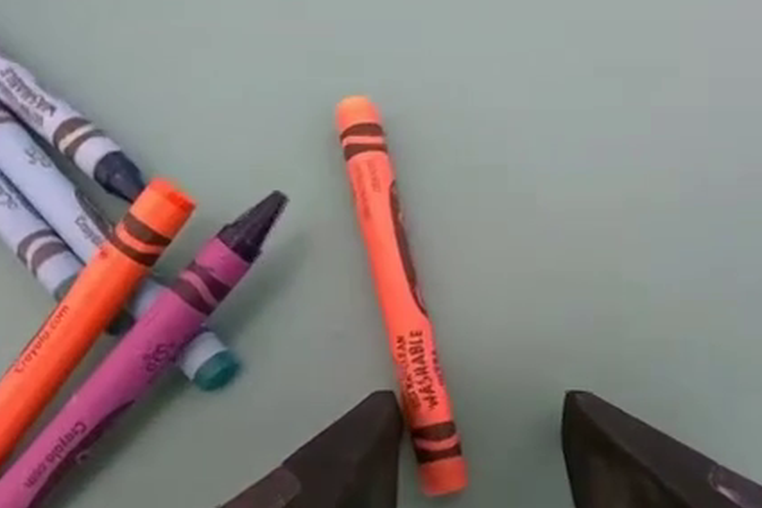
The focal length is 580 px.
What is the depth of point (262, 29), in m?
0.130
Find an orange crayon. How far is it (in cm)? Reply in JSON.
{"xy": [398, 286], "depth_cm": 11.1}
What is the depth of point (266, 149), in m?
0.124
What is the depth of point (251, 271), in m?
0.119
